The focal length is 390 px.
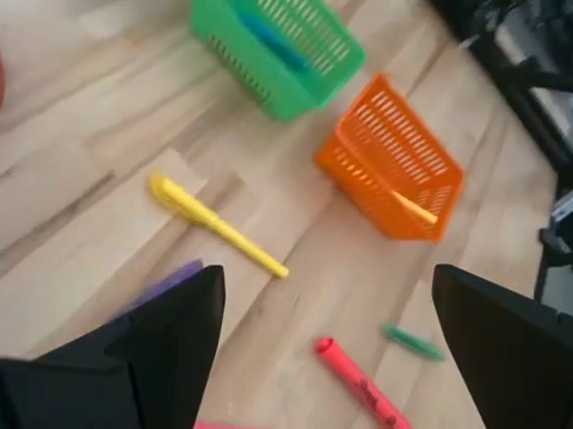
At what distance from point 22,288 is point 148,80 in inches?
7.23

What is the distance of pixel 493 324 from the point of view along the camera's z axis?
7.8 centimetres

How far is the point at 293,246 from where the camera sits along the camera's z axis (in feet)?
1.152

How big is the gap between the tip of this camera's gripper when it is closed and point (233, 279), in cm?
21.3

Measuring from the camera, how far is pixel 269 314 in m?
0.320

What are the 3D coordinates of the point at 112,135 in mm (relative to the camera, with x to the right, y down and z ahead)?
(-131, -60, 294)

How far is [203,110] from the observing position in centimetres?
34.2

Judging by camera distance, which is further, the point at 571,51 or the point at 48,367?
the point at 571,51

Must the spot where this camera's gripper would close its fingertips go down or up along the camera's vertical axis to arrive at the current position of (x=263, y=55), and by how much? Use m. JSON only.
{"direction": "up", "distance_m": 0.152}

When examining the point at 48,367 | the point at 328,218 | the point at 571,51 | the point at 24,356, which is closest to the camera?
the point at 48,367

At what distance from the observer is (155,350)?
0.065 meters

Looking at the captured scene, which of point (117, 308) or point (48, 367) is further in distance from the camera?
point (117, 308)

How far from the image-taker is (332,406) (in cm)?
32.5

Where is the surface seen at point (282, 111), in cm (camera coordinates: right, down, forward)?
(-0.4, -9.6, 36.0)

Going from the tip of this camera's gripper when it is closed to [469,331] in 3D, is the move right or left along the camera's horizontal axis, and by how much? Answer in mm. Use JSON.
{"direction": "right", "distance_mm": 29}

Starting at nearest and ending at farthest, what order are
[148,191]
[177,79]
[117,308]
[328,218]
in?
1. [117,308]
2. [148,191]
3. [177,79]
4. [328,218]

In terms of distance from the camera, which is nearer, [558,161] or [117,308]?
[117,308]

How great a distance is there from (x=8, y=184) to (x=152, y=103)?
0.120 m

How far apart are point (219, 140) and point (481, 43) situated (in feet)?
1.782

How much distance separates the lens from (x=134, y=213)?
0.286 metres

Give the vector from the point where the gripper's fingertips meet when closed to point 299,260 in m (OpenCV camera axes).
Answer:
(-0.002, 0.022, 0.241)

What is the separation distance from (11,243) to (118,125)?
111 millimetres

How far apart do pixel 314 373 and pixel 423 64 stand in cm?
45.9

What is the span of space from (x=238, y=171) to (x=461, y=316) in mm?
274

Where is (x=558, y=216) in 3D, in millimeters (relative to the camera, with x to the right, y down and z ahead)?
(461, 3, 636)

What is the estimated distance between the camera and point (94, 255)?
265 millimetres

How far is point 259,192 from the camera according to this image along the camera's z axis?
349mm
